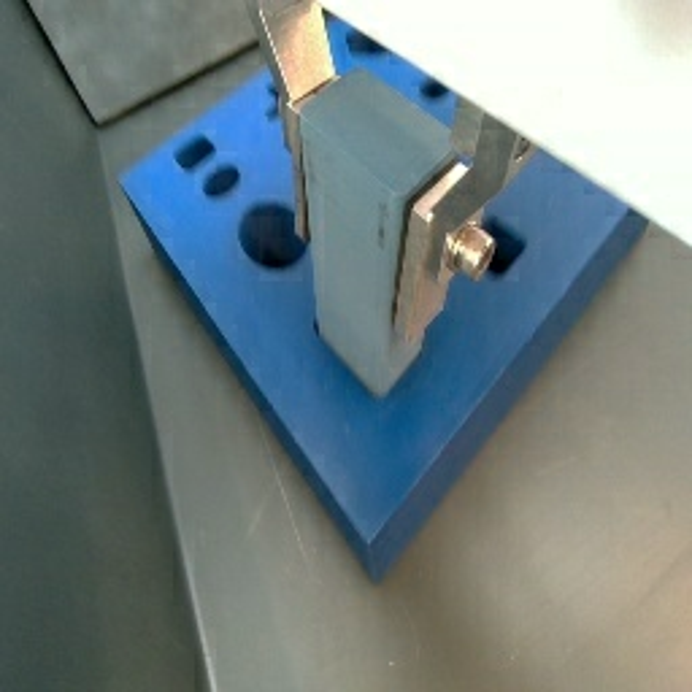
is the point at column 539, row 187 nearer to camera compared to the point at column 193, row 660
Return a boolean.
False

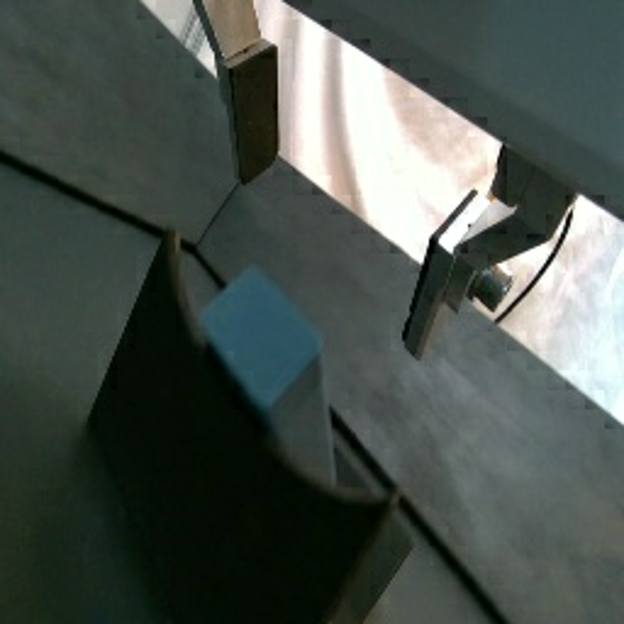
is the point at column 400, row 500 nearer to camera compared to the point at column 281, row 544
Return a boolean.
False

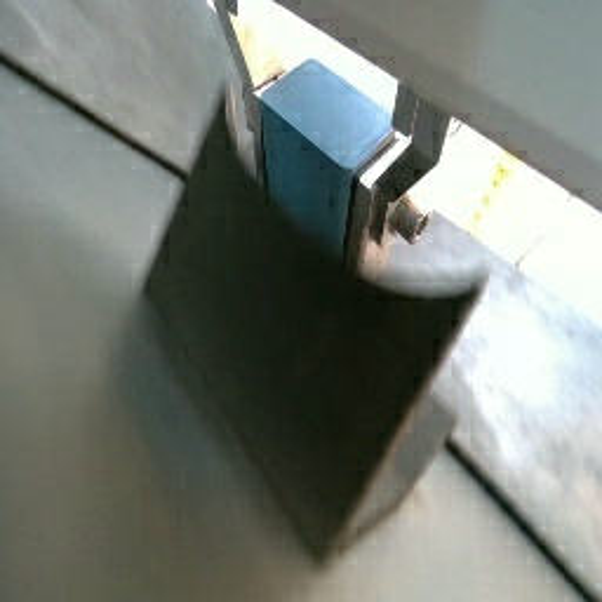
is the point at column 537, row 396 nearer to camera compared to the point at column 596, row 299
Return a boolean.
True

